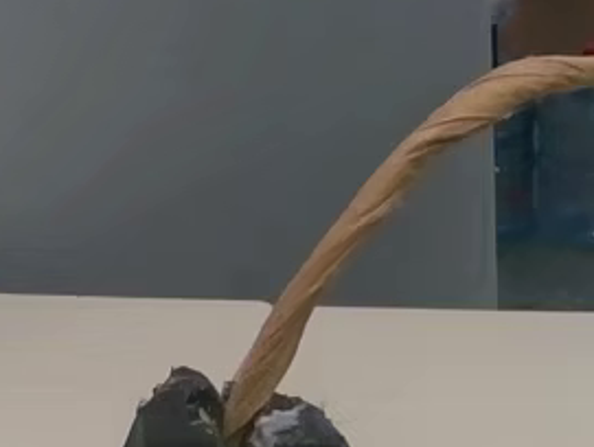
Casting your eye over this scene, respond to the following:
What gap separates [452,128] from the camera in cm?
8.7

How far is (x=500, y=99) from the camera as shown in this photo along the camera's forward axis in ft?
0.28

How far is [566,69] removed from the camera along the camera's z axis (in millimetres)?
89

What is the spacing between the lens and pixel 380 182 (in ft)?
0.29

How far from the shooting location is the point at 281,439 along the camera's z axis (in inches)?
3.02
